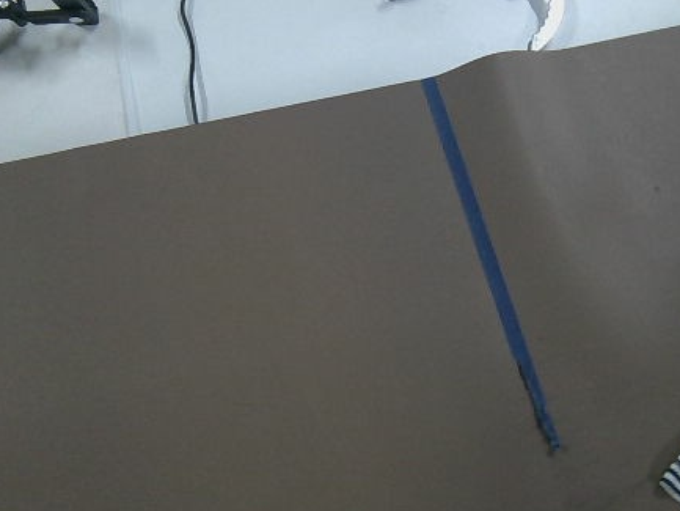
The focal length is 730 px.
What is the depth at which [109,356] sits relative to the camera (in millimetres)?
420

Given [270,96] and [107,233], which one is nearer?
[107,233]

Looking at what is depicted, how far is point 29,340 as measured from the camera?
1.392 ft

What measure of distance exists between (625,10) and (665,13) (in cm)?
3.6

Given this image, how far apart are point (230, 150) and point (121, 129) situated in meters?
0.17

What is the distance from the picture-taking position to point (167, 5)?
649mm

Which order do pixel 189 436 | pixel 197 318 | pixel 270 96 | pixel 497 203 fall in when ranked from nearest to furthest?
1. pixel 189 436
2. pixel 197 318
3. pixel 497 203
4. pixel 270 96

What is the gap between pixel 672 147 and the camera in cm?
47.3

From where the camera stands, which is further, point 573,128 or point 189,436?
point 573,128

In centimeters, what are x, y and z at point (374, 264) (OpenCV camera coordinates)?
(2.1, 0.6, 44.2)

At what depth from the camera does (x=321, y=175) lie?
46.5cm

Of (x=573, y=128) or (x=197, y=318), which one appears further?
(x=573, y=128)

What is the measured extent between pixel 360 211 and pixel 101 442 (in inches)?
7.88

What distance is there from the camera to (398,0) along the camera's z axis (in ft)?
2.14

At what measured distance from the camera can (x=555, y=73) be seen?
49.5 centimetres

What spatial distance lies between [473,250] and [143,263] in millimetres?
199

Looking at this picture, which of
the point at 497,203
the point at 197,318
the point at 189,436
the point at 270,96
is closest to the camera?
the point at 189,436

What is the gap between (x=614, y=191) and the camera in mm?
461

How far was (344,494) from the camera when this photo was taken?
390 mm

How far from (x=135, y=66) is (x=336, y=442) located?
1.254 feet

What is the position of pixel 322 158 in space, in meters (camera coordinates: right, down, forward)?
(-0.011, -0.062, 0.470)

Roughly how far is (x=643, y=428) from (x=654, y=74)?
24.3 cm

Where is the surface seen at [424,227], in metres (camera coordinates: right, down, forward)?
(0.053, -0.017, 0.451)
